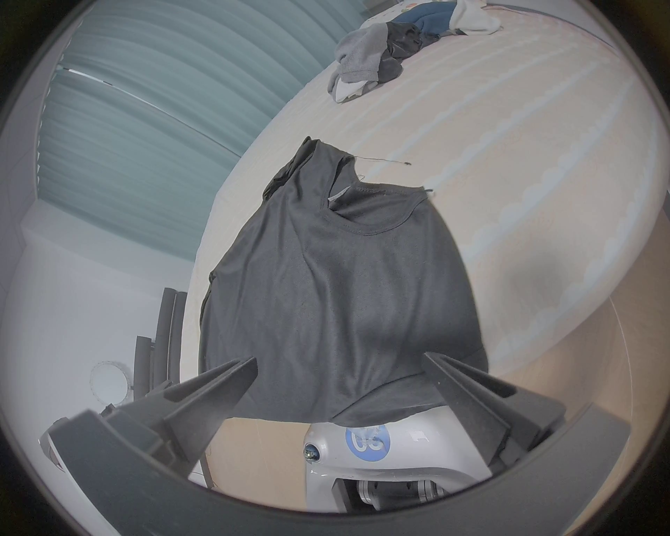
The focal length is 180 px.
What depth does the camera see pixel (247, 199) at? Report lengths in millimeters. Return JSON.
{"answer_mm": 507}
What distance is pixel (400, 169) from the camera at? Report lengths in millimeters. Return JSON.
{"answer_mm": 182}
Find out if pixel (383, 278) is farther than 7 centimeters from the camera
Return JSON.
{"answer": true}
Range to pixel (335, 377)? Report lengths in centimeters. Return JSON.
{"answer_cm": 15.3}
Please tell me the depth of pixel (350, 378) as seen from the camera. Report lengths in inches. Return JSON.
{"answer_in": 5.7}
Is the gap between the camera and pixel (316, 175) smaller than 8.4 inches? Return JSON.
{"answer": false}
